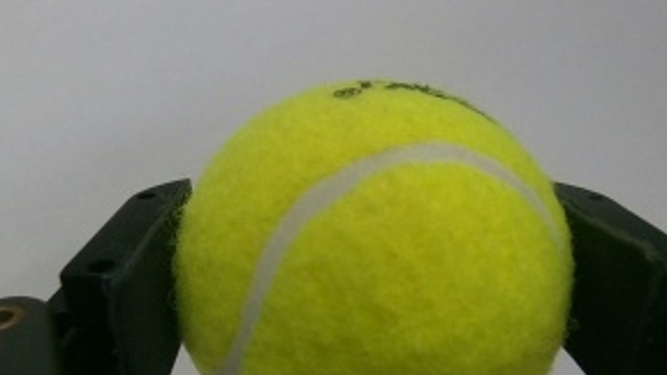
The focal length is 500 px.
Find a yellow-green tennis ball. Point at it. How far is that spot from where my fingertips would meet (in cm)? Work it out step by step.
Where the fingertips would meet: pixel (353, 237), depth ~ 10.8 cm
Yellow-green tennis ball: pixel (374, 265), depth ~ 6.7 cm
Ahead = object depth - fingertip depth = 6.7 - 10.8 = -4.1 cm
Right of the fingertips ~ 0.1 cm
Down from the fingertips ~ 0.5 cm
Total distance = sqrt(ahead**2 + right**2 + down**2) = sqrt((-4.1)**2 + 0.1**2 + 0.5**2) = 4.1 cm
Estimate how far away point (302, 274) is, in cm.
6.9
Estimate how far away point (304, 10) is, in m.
0.222
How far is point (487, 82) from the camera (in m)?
0.218
